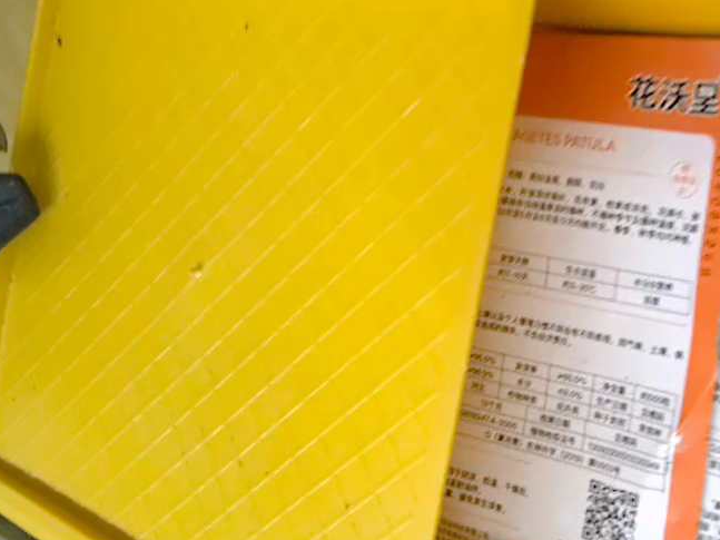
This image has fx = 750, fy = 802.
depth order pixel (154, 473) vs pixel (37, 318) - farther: pixel (37, 318)
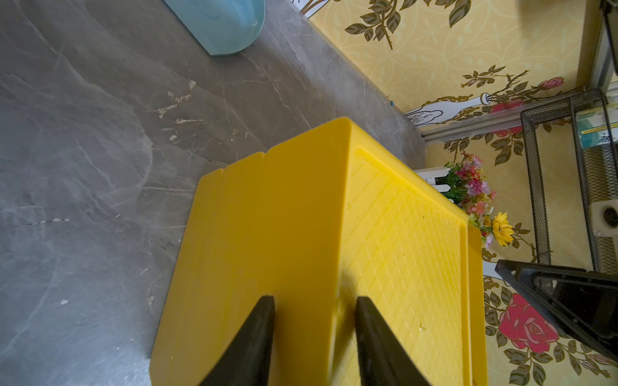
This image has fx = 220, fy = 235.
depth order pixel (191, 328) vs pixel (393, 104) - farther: pixel (393, 104)
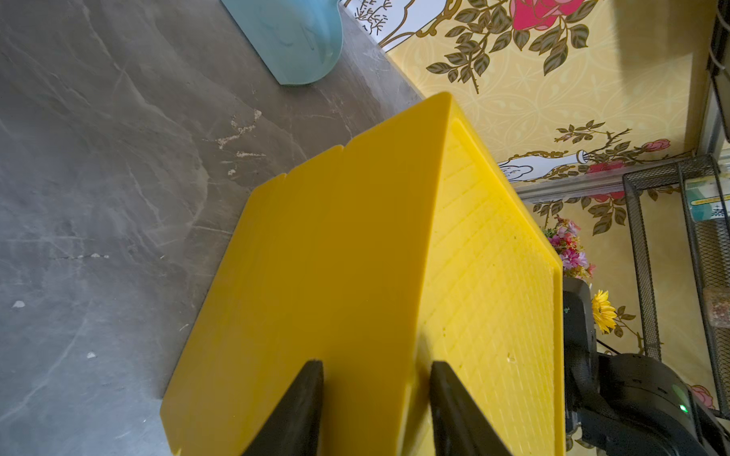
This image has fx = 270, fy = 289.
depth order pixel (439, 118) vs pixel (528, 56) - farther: pixel (528, 56)
